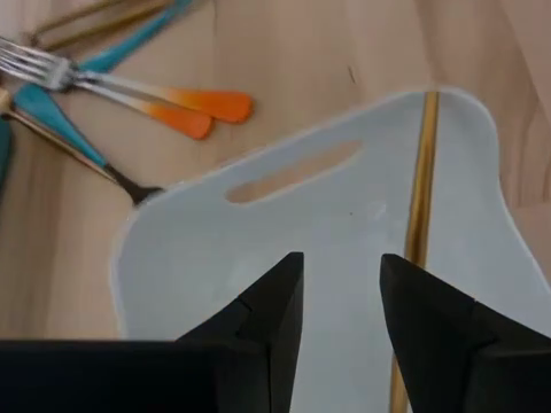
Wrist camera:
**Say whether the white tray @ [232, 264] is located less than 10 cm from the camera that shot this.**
no

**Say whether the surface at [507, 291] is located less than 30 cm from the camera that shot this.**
yes

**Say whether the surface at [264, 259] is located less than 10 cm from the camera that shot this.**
no

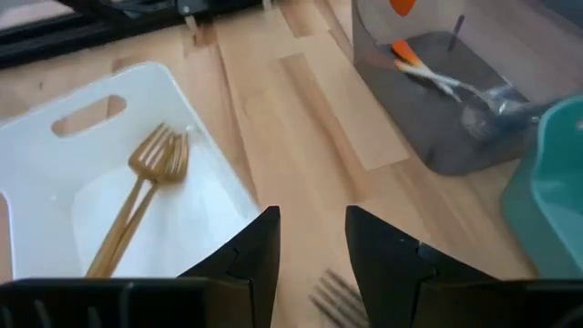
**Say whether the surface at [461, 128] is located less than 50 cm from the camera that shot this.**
yes

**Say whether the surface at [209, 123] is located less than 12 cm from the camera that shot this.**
no

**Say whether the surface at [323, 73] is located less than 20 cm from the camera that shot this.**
no

